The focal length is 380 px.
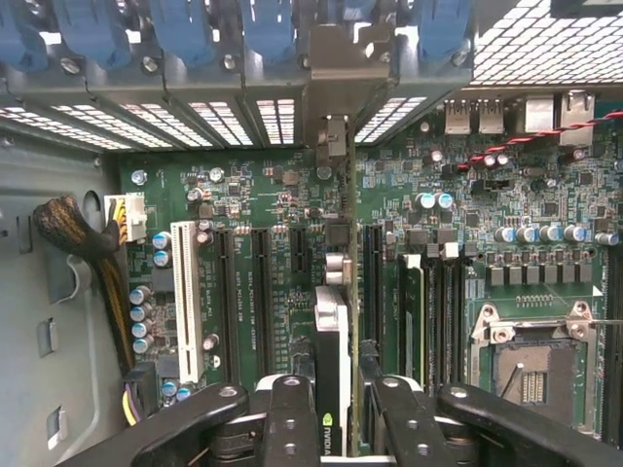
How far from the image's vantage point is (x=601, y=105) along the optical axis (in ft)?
0.674

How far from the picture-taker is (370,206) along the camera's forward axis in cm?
21.4

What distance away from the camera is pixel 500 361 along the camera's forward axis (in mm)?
222

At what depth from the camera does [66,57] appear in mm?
96

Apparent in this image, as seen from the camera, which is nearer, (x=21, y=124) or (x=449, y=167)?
(x=21, y=124)

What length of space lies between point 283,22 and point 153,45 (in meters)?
0.035

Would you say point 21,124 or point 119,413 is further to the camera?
point 119,413

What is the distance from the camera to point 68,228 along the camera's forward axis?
0.466 feet

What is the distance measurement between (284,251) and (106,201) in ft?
0.306

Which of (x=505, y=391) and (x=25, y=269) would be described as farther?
(x=505, y=391)

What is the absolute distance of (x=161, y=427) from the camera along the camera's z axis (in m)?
0.086

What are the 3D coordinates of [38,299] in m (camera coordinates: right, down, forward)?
(-0.108, 0.024, 0.150)

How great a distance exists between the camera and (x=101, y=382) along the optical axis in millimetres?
194

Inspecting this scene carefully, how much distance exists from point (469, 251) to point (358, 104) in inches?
4.61

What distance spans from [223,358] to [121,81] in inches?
6.30

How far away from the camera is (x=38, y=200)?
151mm

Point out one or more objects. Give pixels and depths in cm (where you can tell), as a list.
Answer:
- empty CPU socket [535, 365]: 22.4 cm
- gpu [331, 332]
- green motherboard [283, 195]: 21.2 cm
- blue slot clips [186, 29]: 8.7 cm

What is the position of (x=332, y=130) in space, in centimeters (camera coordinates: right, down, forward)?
(0.8, -4.0, 14.1)
